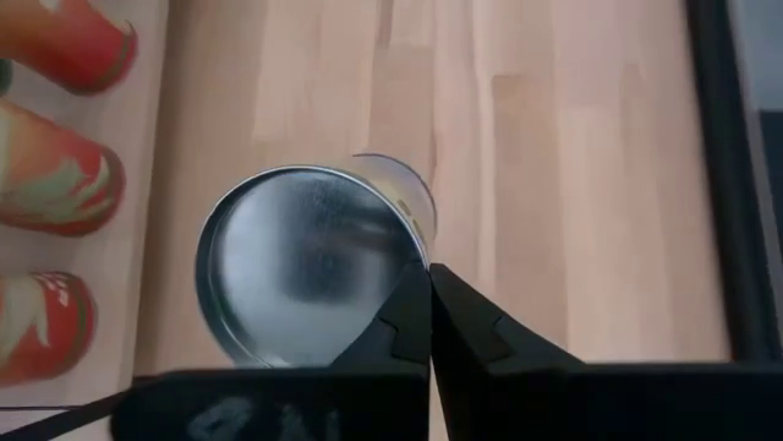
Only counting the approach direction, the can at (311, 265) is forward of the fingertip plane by 0.8 centimetres.
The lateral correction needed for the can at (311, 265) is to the left.
